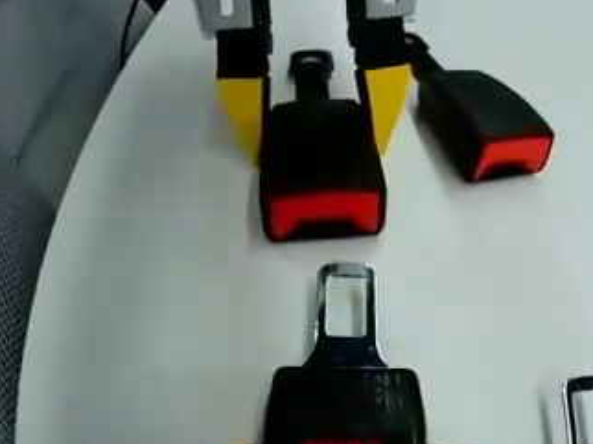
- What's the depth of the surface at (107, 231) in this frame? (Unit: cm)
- 19.1 cm.
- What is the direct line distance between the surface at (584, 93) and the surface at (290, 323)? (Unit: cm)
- 29.2 cm.
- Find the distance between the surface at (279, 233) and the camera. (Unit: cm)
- 16.8 cm.
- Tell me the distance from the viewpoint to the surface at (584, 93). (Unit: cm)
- 24.3 cm.
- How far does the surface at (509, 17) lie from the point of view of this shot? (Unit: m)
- 0.324 m.
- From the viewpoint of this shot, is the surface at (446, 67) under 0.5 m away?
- Yes.
